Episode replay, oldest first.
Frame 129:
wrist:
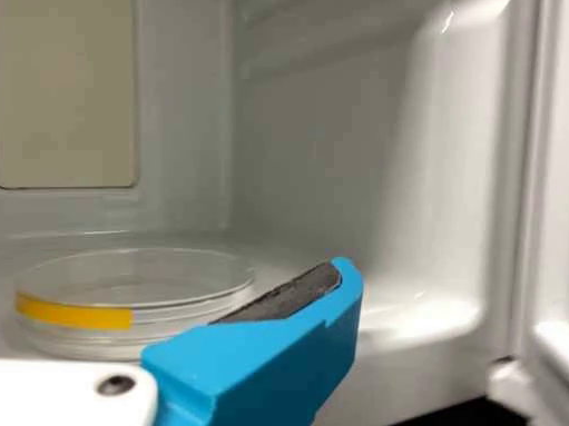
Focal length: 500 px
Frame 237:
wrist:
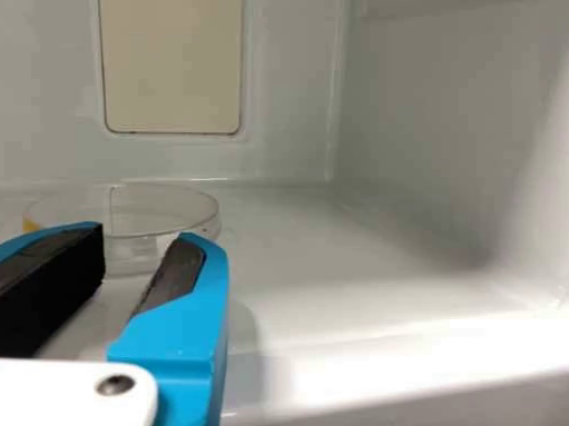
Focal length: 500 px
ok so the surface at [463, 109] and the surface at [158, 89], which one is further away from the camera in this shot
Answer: surface at [158, 89]
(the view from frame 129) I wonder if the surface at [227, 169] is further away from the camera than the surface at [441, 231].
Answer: yep
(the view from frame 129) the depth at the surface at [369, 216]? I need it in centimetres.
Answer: 27.5
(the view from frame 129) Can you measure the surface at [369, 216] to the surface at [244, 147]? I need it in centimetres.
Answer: 14.9
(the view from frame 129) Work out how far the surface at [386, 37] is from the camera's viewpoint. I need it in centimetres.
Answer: 24.9
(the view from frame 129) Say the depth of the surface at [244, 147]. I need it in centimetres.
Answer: 39.0
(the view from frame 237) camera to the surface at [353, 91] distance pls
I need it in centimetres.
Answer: 35.5
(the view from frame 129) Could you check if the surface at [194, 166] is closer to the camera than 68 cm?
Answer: yep
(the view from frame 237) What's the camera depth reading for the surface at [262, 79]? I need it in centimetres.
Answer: 35.1
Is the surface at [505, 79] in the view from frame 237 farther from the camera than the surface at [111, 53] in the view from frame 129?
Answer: nope
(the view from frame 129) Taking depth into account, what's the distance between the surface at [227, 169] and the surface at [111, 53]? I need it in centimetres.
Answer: 12.0
